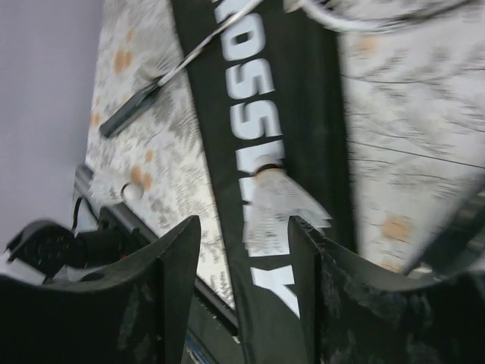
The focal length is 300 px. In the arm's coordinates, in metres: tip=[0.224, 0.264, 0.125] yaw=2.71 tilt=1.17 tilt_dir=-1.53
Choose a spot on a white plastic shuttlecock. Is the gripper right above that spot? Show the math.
White plastic shuttlecock: pixel (280, 199)
Spot straight below the gripper: (343, 219)
Error right in the picture ≈ -0.042 m
Error up in the picture ≈ 0.016 m
Picture right, in the arm's axes = (cos(yaw), sin(yaw)) = (cos(2.71), sin(2.71)) = (-0.908, 0.418)
Picture up, in the arm's axes = (-sin(yaw), cos(yaw)) = (-0.418, -0.908)
Move = error right * picture right + error up * picture up = -0.042 * (-0.908, 0.418) + 0.016 * (-0.418, -0.908) = (0.031, -0.032) m
New position = tip + move = (0.224, 0.264) + (0.031, -0.032) = (0.255, 0.232) m
Length of the move = sqrt(0.031^2 + (-0.032)^2) = 0.045 m
Lined up (within 0.02 m)? 0.045 >= 0.02, so no
